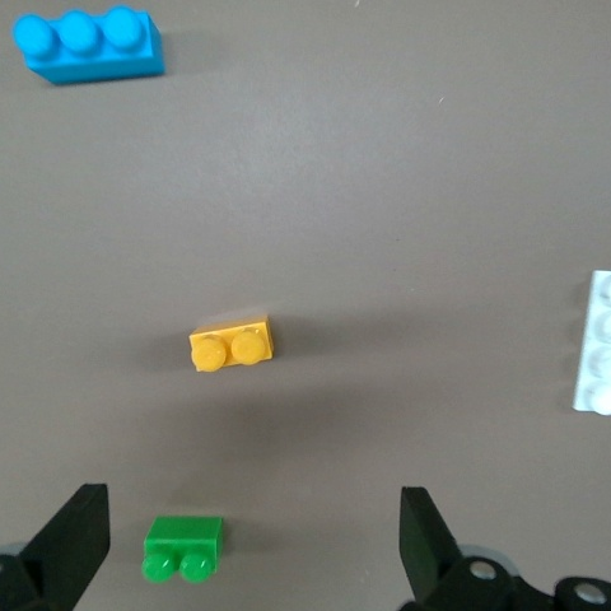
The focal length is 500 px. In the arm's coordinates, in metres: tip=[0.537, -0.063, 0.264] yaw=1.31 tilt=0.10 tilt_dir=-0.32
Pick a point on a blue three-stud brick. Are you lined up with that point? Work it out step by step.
Blue three-stud brick: pixel (78, 47)
Going straight down, the gripper lands at: (277, 324)
Gap right in the image ≈ -0.136 m
Gap up in the image ≈ 0.215 m
Image right, in the arm's axes = (cos(yaw), sin(yaw)) = (cos(1.31), sin(1.31)) = (0.258, 0.966)
Image up, in the arm's axes = (-sin(yaw), cos(yaw)) = (-0.966, 0.258)
Move = gap right * image right + gap up * image up = -0.136 * (0.258, 0.966) + 0.215 * (-0.966, 0.258) = (-0.243, -0.076) m
New position = tip + move = (0.537, -0.063) + (-0.243, -0.076) = (0.294, -0.139) m
Distance to move = sqrt((-0.243)^2 + (-0.076)^2) = 0.255 m
Lined up (within 0.02 m)? 0.255 >= 0.02, so no
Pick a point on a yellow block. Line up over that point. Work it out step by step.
Yellow block: pixel (239, 343)
Going straight down, the gripper lands at: (277, 324)
Gap right in the image ≈ -0.028 m
Gap up in the image ≈ -0.004 m
Image right, in the arm's axes = (cos(yaw), sin(yaw)) = (cos(1.31), sin(1.31)) = (0.258, 0.966)
Image up, in the arm's axes = (-sin(yaw), cos(yaw)) = (-0.966, 0.258)
Move = gap right * image right + gap up * image up = -0.028 * (0.258, 0.966) + (-0.004) * (-0.966, 0.258) = (-0.003, -0.028) m
New position = tip + move = (0.537, -0.063) + (-0.003, -0.028) = (0.534, -0.091) m
Distance to move = sqrt((-0.003)^2 + (-0.028)^2) = 0.028 m
Lined up already (within 0.02 m)? 0.028 >= 0.02, so no
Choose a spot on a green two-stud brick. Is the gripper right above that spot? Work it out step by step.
Green two-stud brick: pixel (183, 544)
Going straight down, the gripper lands at: (277, 324)
Gap right in the image ≈ -0.085 m
Gap up in the image ≈ -0.186 m
Image right, in the arm's axes = (cos(yaw), sin(yaw)) = (cos(1.31), sin(1.31)) = (0.258, 0.966)
Image up, in the arm's axes = (-sin(yaw), cos(yaw)) = (-0.966, 0.258)
Move = gap right * image right + gap up * image up = -0.085 * (0.258, 0.966) + (-0.186) * (-0.966, 0.258) = (0.158, -0.130) m
New position = tip + move = (0.537, -0.063) + (0.158, -0.130) = (0.695, -0.193) m
Distance to move = sqrt(0.158^2 + (-0.130)^2) = 0.205 m
Lined up (within 0.02 m)? 0.205 >= 0.02, so no
